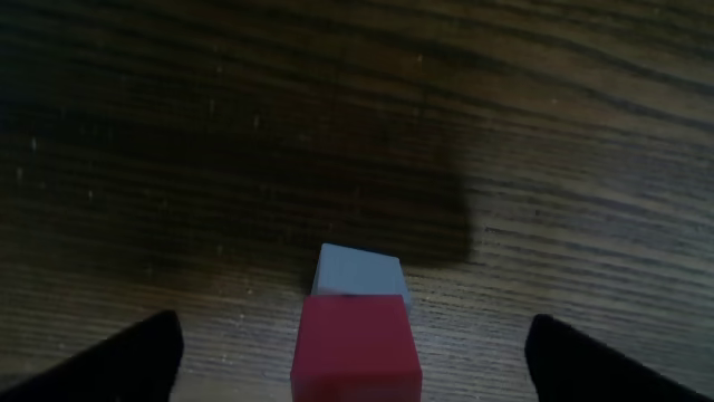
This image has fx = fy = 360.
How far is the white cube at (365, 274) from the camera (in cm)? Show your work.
Physical size: about 2.7 cm
Edges: (317, 268), (404, 279)
Size in the image = sqrt((404 - 317)^2 + (279 - 268)^2) = 88 px
Distance from the camera = focal length * physical size / size in the image = 360 * 2.7 / 88 = 11.0 cm
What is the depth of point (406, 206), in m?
0.11
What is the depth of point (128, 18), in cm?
9.6
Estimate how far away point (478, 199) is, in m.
0.11
